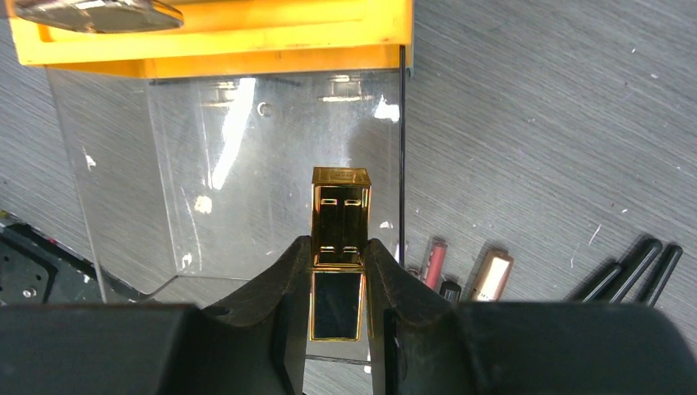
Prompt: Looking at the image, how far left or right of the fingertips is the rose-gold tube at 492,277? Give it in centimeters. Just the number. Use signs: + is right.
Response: 11.4

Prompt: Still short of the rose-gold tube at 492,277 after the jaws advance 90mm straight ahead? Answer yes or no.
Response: No

